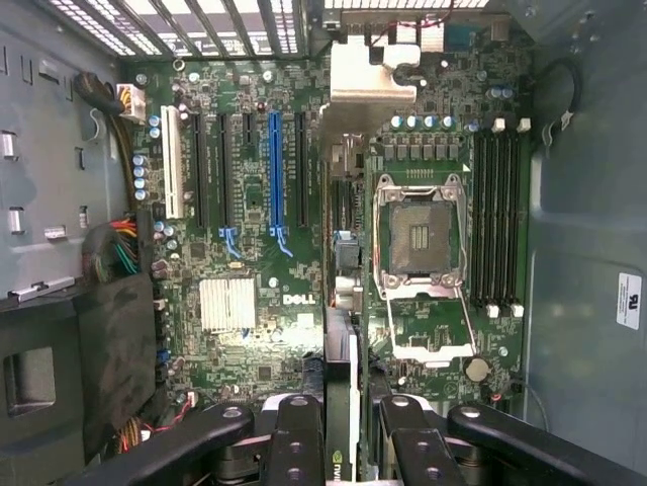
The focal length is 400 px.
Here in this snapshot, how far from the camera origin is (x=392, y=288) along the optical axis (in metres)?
0.325

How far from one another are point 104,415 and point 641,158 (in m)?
0.340

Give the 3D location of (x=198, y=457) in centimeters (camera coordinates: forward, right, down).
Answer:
(8.5, -2.7, 4.5)

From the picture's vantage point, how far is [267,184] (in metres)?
0.323

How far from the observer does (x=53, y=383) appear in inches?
8.12

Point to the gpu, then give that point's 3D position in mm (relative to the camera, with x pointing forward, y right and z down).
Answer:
(341, 406), at (128, 6, 51)

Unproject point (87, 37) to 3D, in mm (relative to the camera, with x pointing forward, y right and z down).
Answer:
(265, -158, -141)

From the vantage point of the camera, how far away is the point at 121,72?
310mm

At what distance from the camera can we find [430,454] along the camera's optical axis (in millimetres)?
79

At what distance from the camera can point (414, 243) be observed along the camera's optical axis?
0.328 meters

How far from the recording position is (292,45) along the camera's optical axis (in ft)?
0.941

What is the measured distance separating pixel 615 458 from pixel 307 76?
32.6 centimetres

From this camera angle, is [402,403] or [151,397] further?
[151,397]

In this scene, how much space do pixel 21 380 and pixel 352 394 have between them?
181mm

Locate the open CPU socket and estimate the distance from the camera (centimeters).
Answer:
(420, 233), 32.7 centimeters

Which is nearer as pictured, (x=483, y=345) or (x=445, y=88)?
(x=445, y=88)

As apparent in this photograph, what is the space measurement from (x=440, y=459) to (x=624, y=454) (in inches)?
8.52

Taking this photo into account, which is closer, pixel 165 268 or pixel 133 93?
pixel 133 93

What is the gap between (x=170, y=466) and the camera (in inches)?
3.10
